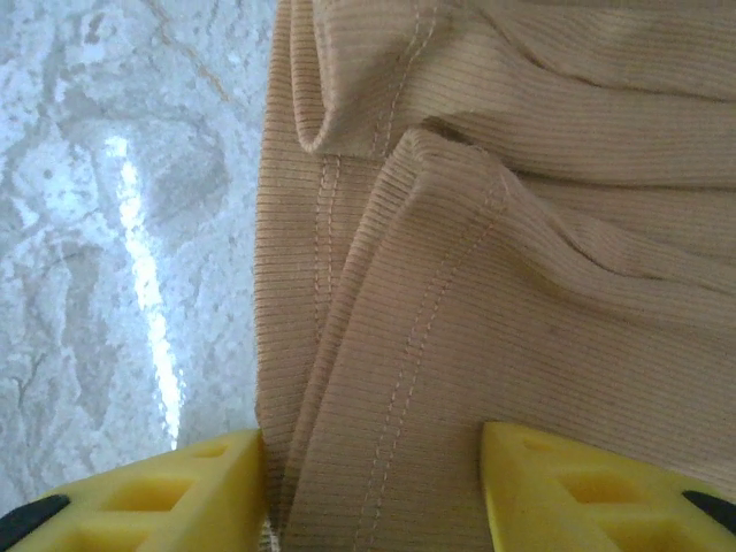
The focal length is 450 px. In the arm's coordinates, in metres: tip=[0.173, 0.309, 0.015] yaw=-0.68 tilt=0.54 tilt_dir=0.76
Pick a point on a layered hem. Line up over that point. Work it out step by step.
Layered hem: pixel (397, 334)
Where the gripper would land: (374, 446)
Gap right in the image ≈ 0.003 m
Gap up in the image ≈ 0.023 m
Image right, in the arm's axes = (cos(yaw), sin(yaw)) = (cos(-0.68), sin(-0.68)) = (0.778, -0.629)
Image up, in the arm's axes = (-sin(yaw), cos(yaw)) = (0.629, 0.778)
Move = gap right × image right + gap up × image up = 0.003 × (0.778, -0.629) + 0.023 × (0.629, 0.778) = (0.017, 0.016) m
New position = tip + move = (0.173, 0.309) + (0.017, 0.016) = (0.190, 0.325) m
Length of the move = √(0.017² + 0.016²) = 0.023 m
Lined up before the move (within 0.02 m)? 0.023 ≥ 0.02, so no
